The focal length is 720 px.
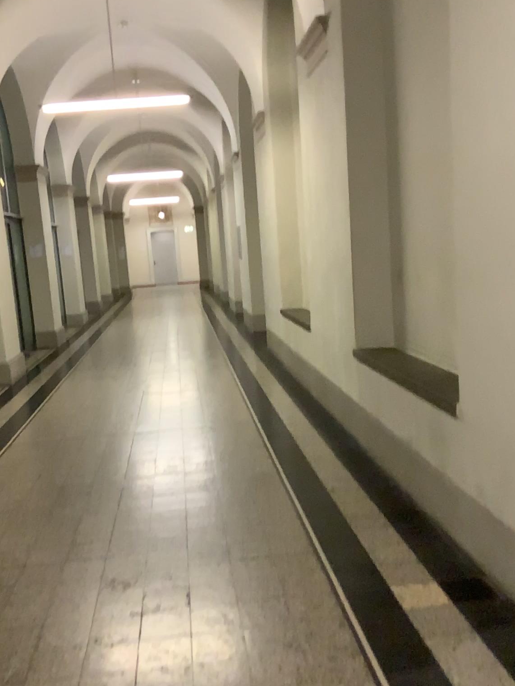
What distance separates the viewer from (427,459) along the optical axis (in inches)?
150

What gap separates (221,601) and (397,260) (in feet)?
8.97

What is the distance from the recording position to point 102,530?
3848 millimetres

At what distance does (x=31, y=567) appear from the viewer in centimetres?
344

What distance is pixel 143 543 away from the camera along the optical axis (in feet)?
11.9

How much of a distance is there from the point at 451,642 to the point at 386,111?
334cm

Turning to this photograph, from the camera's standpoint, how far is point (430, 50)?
12.8 feet

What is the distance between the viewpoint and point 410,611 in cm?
283

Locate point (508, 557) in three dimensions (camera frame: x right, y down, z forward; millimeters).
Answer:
(986, 845, 2860)

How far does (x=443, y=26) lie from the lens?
135 inches

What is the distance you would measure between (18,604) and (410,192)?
3.24 meters

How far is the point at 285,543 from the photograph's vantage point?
11.7 ft

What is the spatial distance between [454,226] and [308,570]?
65.0 inches

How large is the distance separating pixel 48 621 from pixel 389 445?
2.29m

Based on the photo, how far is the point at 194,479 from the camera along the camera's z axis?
15.2 ft

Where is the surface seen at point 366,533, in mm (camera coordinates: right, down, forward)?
(545, 958, 3619)

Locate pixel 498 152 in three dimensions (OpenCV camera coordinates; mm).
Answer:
(877, -697, 2653)
